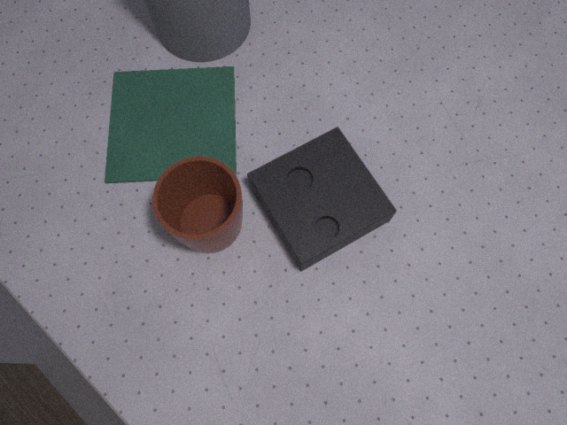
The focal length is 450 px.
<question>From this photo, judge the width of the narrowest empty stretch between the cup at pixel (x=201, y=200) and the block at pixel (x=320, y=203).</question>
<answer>0.013 metres</answer>
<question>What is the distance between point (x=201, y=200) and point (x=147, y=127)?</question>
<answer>0.080 metres</answer>
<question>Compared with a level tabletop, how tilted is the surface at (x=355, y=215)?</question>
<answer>0°</answer>
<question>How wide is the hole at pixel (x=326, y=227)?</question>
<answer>0.017 metres</answer>
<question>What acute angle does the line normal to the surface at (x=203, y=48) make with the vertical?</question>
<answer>90°</answer>
